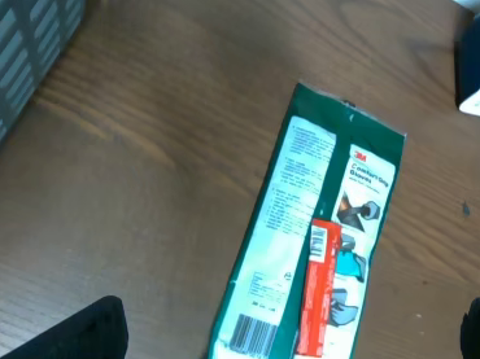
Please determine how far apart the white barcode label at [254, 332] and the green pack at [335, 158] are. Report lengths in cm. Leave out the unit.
18.3
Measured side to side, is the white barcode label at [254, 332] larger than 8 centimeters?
no
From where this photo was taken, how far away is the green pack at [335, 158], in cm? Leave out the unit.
43.1
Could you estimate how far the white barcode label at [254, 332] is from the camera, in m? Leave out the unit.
0.367
